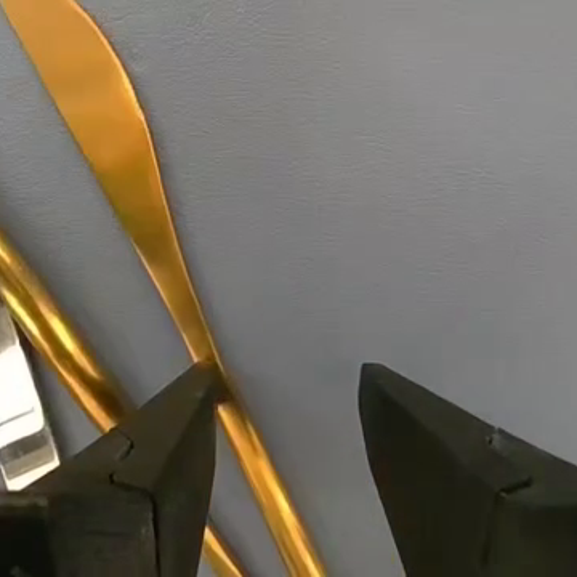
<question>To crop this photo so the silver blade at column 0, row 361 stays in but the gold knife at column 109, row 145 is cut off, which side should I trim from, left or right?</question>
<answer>right</answer>
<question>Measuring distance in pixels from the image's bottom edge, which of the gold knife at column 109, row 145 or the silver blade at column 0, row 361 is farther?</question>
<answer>the gold knife</answer>
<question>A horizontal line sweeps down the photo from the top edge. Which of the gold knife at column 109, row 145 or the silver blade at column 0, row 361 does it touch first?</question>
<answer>the gold knife</answer>
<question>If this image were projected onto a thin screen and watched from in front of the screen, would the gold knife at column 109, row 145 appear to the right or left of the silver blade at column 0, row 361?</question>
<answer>right</answer>
